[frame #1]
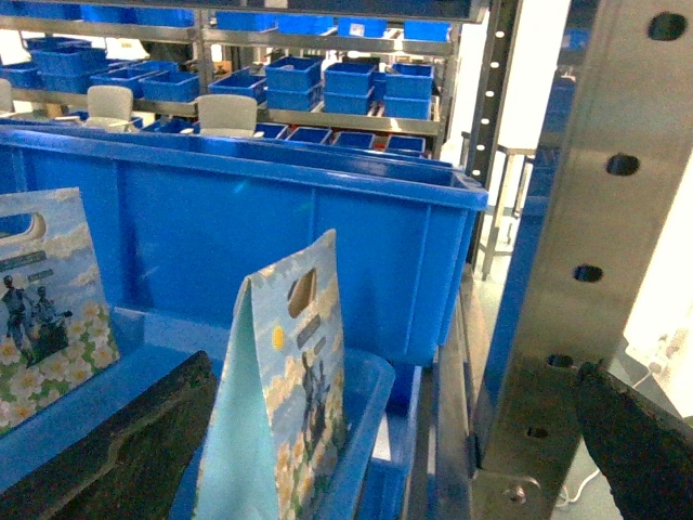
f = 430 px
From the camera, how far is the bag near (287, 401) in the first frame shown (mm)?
207 millimeters.
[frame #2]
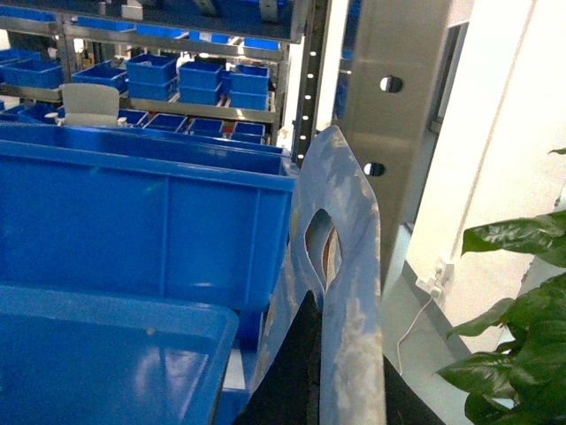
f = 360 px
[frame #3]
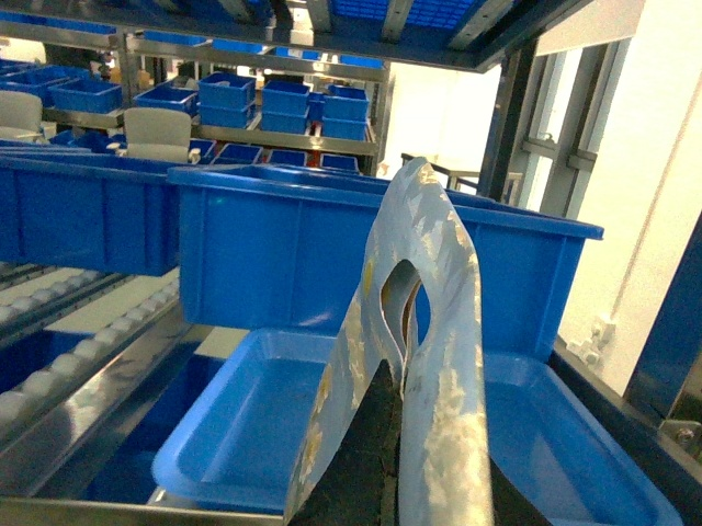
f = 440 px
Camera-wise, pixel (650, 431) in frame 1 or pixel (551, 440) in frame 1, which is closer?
Pixel (650, 431) in frame 1.
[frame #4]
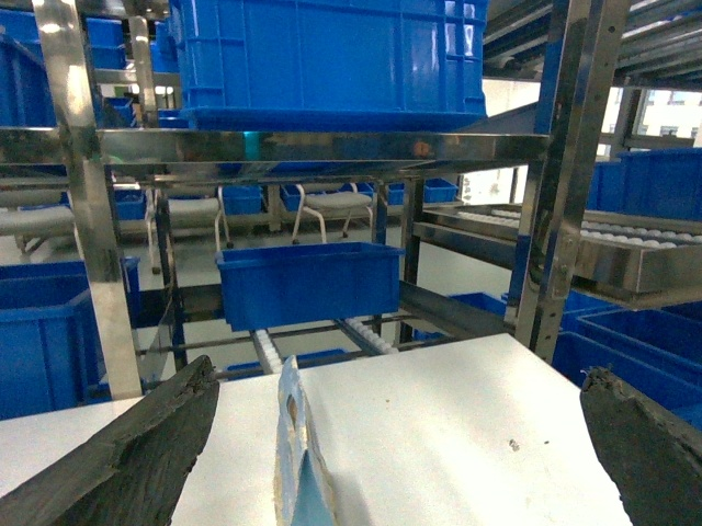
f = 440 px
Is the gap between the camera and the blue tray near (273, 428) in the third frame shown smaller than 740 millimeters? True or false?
True.
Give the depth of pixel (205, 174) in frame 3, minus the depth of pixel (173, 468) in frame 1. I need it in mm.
355 millimeters.
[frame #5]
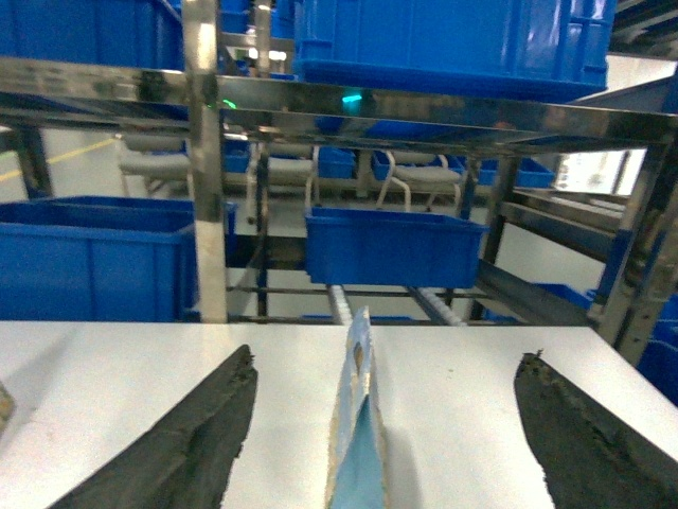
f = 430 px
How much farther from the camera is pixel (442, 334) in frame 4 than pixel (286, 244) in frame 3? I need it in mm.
673 millimeters.
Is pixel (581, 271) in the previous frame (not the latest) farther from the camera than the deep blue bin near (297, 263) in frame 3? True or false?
True.
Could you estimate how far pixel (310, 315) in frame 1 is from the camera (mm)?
238 millimeters.
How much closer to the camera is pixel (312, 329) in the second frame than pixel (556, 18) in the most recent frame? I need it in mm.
452 millimeters.
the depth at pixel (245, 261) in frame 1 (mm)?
402 millimeters.
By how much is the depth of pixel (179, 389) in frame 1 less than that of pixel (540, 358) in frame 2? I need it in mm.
687 millimeters.
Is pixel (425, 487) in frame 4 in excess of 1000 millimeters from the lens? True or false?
False.
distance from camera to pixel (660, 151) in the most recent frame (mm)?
619 millimeters.
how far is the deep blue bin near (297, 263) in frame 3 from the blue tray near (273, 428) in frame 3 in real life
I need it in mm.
174 millimeters.
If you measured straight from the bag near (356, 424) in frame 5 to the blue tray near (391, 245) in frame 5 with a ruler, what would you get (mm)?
780 millimeters.
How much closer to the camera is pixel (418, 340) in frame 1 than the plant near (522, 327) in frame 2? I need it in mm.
471 millimeters.
